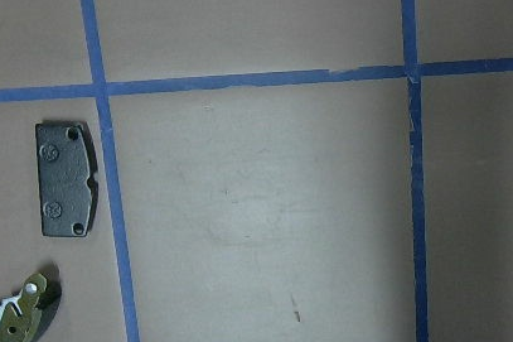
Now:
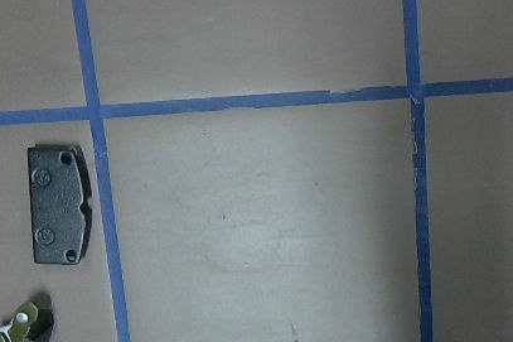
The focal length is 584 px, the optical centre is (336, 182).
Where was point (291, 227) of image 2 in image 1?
[291, 202]
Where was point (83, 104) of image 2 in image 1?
[90, 81]
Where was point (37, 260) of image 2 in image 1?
[45, 233]
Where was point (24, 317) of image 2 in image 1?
[33, 287]
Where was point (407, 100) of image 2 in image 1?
[404, 79]
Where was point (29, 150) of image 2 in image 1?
[37, 126]
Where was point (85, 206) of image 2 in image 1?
[91, 180]
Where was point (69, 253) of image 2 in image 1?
[77, 226]
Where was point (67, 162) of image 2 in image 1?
[74, 137]
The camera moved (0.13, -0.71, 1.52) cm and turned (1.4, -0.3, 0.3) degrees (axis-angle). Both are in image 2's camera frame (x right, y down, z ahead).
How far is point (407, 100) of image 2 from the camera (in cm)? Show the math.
Same point in image 1: (404, 79)
Lens distortion: small
Corrected for the turn = (404, 79) rotated by (-1.4, 0.3, -0.3) degrees = (406, 93)
Parallax in y = 93 − 100 = -7 px, too small to triangulate
Depth by eye ≈ 43.4 cm
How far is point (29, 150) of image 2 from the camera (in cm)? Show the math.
Same point in image 1: (37, 126)
Lens distortion: small
Corrected for the turn = (37, 126) rotated by (-1.4, 0.3, -0.3) degrees = (41, 142)
Parallax in x = 41 − 29 = 12 px
Pixels from centre = 41 − 336 = -295 px
Depth = (focal length × move right − pixels from centre × move ahead) ÷ parallax = (584 × 0.13 − (-295) × 1.52) ÷ 12 = (75.92 − (-448.4)) ÷ 12 = 524.32 ÷ 12 = 43.7 cm
